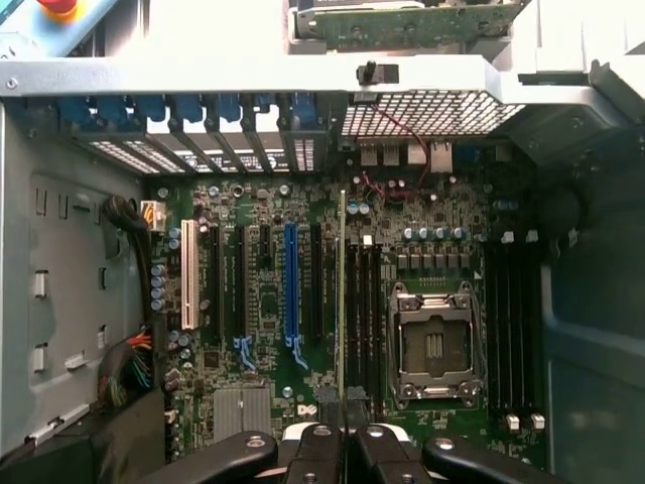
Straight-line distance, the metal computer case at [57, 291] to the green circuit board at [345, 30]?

roughly 0.26 m

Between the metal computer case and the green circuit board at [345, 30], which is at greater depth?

the green circuit board

